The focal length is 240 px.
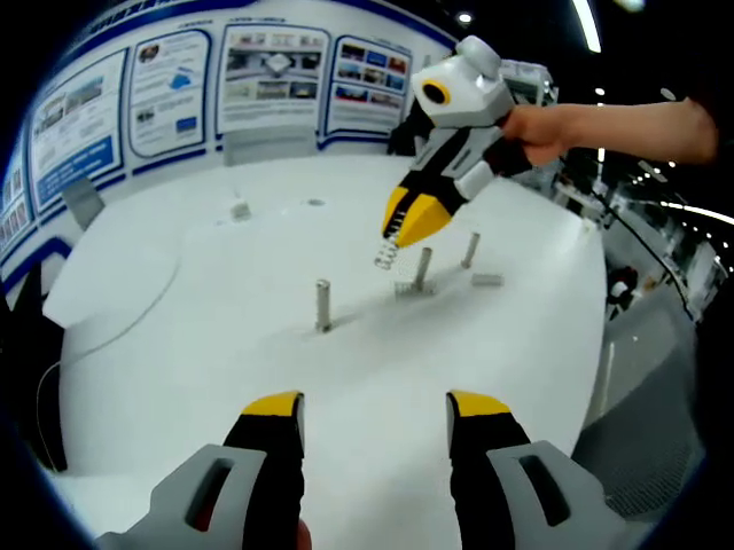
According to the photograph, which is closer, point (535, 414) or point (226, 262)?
point (535, 414)

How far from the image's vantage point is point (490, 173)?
6.42 inches

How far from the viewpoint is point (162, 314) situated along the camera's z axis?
8.17 inches

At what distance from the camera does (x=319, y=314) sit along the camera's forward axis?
0.728 feet

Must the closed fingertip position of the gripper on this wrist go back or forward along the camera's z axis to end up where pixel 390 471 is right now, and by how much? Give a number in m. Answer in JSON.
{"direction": "forward", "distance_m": 0.020}

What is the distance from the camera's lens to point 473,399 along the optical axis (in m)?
0.092

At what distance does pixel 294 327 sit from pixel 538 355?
11.18 inches

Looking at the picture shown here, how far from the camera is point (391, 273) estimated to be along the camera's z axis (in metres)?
0.330

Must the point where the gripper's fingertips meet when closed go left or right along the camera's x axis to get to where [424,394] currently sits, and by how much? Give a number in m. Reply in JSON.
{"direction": "right", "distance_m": 0.043}

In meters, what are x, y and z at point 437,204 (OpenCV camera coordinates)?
(0.051, -0.058, 0.175)

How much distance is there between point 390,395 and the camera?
0.621ft

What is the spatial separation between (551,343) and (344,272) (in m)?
0.298

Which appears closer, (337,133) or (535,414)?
(535,414)

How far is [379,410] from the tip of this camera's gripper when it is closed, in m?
0.077

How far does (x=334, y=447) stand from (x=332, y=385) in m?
0.055

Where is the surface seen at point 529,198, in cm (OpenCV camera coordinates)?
(86.5, -44.8, 107.3)

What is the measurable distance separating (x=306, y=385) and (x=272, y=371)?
3.4 centimetres

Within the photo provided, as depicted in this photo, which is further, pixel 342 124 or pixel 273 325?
pixel 342 124

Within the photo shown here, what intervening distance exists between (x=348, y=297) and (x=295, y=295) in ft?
0.202

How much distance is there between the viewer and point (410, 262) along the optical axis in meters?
0.357

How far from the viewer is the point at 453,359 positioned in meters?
0.226

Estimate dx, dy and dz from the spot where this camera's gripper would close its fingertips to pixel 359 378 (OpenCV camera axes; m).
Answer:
(-0.013, 0.027, 0.084)

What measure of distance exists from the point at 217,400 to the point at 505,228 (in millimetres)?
674

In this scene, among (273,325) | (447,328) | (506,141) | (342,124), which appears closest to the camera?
(506,141)

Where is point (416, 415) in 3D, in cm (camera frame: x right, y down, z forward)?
(3.8, 11.1, 17.6)

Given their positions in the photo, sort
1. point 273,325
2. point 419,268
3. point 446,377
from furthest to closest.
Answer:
point 419,268 → point 273,325 → point 446,377

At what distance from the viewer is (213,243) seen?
33.5cm
